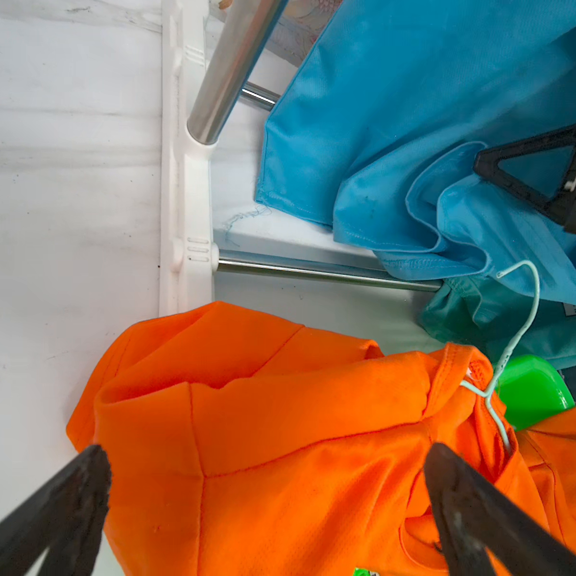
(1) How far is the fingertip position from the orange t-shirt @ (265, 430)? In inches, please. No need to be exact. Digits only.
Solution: 1
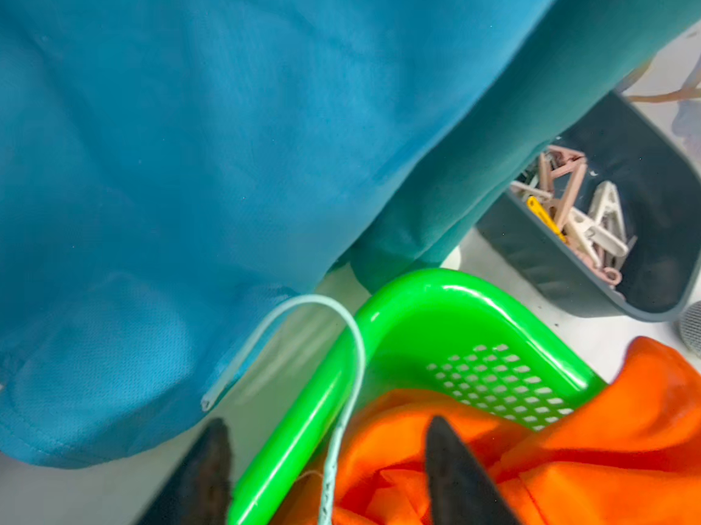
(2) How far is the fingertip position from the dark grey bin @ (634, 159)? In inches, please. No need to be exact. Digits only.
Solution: 15
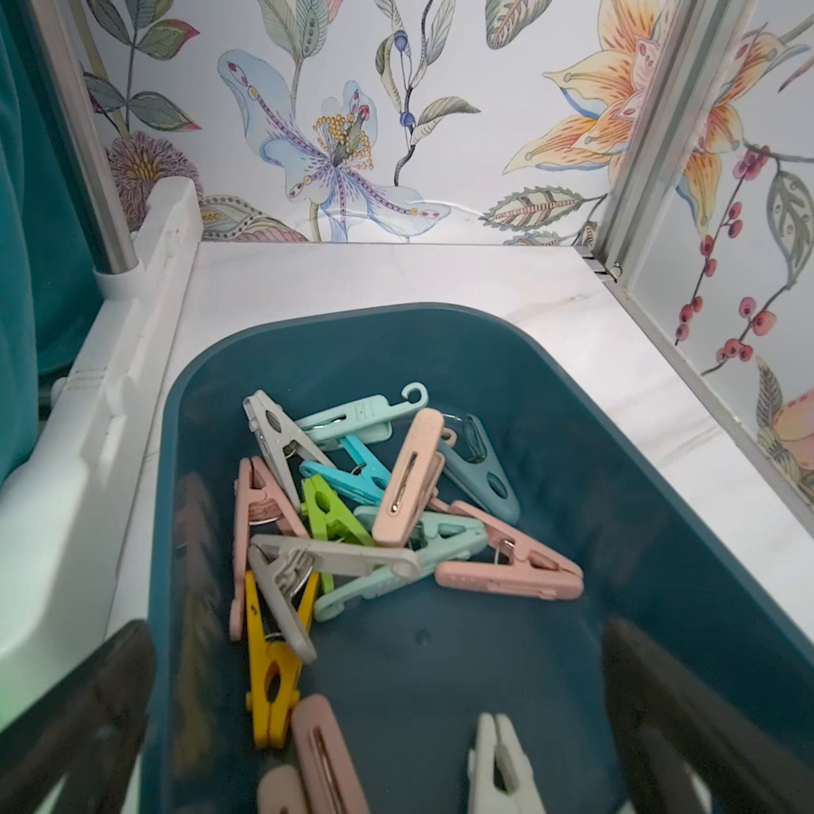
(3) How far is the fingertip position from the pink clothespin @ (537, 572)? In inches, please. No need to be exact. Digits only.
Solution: 4
